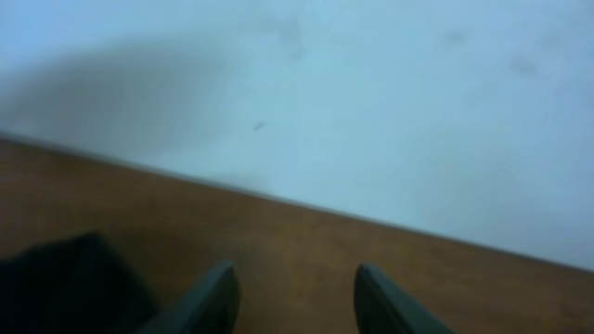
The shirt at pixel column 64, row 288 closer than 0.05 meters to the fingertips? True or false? false
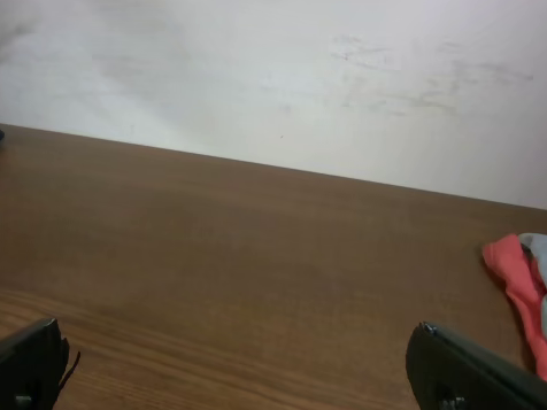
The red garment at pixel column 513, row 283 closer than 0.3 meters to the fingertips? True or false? false
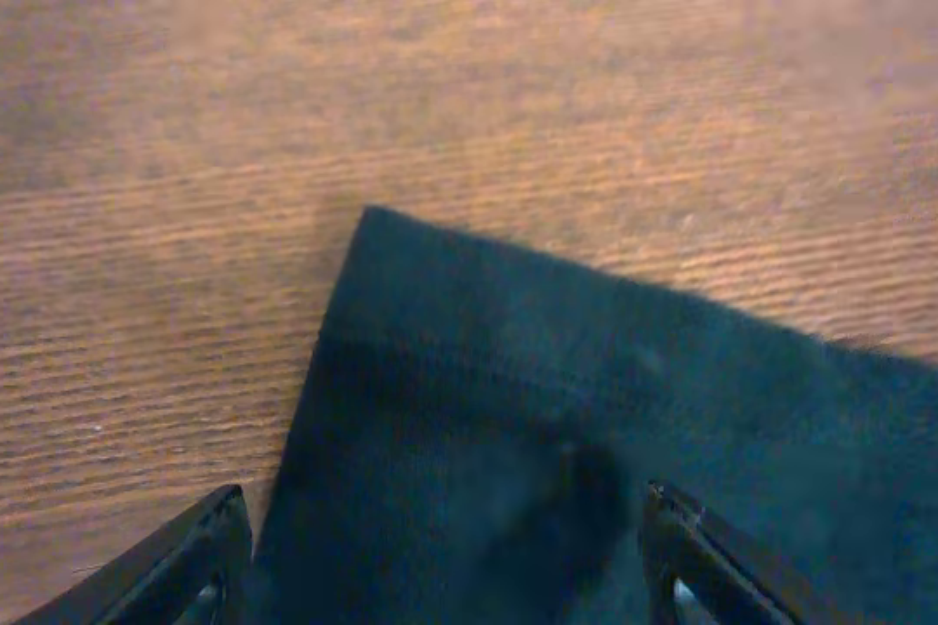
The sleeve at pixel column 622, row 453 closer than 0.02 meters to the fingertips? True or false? false
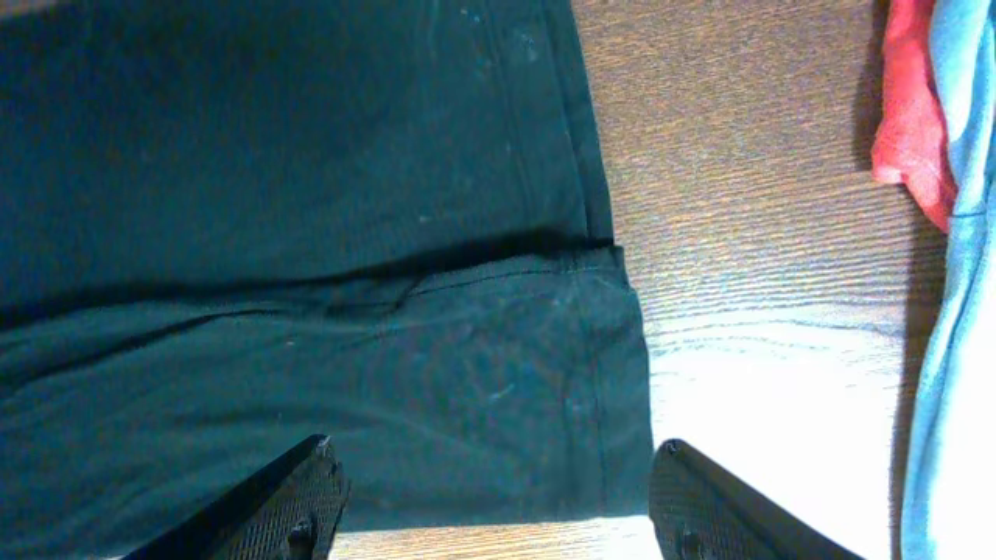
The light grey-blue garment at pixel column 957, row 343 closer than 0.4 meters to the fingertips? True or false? true
